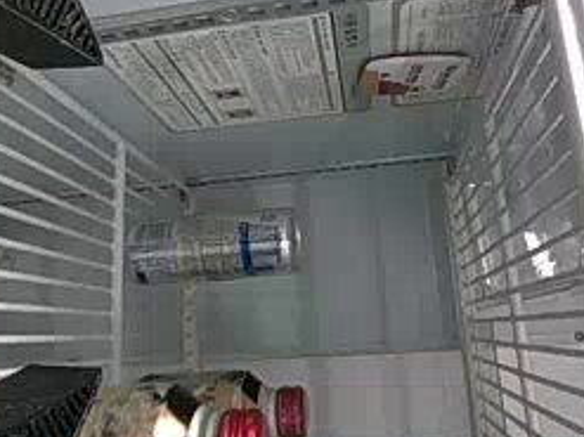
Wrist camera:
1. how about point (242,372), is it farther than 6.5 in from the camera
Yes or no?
Yes.
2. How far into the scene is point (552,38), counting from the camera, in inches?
Depth: 7.9 in.
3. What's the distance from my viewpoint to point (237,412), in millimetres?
It's 247 mm away.
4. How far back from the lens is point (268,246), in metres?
Maybe 0.379 m.
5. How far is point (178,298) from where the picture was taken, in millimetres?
I'd say 538 mm.
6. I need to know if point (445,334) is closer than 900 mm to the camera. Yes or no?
Yes.
